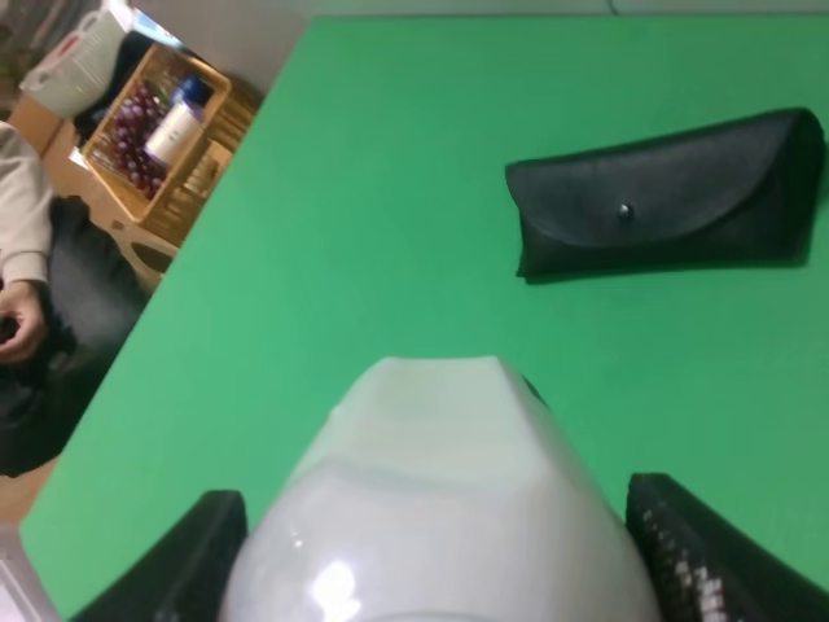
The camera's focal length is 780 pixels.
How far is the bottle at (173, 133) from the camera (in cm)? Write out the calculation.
Physical span ≈ 21.1 cm
Opposite edges: (157, 161), (203, 83)
Span in the image = sqrt((203 - 157)^2 + (161 - 83)^2) = 91 px
Distance from the camera = focal length * physical span / span in the image = 780 * 21.1 / 91 = 180.9 cm
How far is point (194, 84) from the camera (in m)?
1.737
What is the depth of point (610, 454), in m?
0.434
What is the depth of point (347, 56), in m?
0.838
